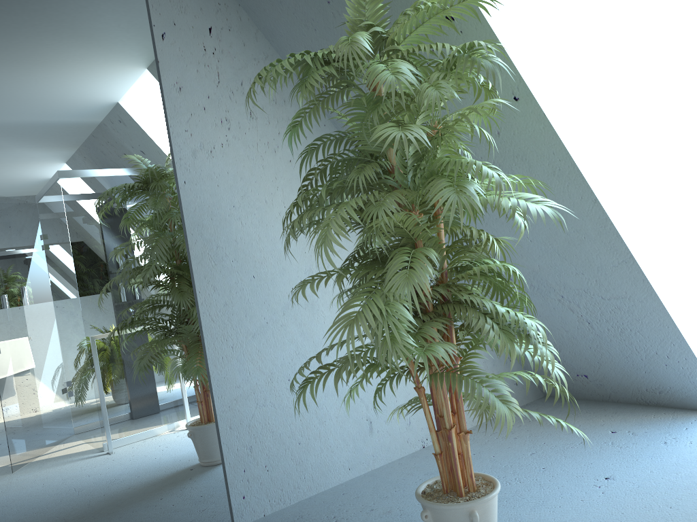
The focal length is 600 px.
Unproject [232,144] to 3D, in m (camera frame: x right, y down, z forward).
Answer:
(-0.54, -0.55, 2.83)

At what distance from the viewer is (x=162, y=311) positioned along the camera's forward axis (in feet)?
8.44

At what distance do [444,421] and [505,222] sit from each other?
131cm

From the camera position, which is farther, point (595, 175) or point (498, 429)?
point (498, 429)

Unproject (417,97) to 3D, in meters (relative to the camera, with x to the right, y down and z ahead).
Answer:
(0.21, -0.49, 1.82)

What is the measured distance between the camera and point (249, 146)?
288 cm

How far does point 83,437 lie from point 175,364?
0.45m

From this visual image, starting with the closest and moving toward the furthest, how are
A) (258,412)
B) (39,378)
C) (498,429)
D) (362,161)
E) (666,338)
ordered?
(362,161) → (39,378) → (258,412) → (666,338) → (498,429)

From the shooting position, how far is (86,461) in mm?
2339

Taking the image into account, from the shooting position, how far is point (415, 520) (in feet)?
7.96

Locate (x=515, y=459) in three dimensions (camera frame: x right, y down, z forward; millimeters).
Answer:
(805, 959, 2908)

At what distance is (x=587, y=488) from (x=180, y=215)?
206cm

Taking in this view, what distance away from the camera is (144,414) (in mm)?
2484

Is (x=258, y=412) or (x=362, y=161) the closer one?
(x=362, y=161)

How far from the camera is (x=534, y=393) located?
3909 millimetres

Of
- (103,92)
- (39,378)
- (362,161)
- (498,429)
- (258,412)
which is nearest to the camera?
(362,161)

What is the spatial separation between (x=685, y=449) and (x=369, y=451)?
1.46 m

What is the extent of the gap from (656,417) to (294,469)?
1910 mm

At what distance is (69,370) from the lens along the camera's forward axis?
2.34m

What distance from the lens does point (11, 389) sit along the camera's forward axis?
2219mm

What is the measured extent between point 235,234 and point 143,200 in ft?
1.43

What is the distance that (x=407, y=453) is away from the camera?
3.24m
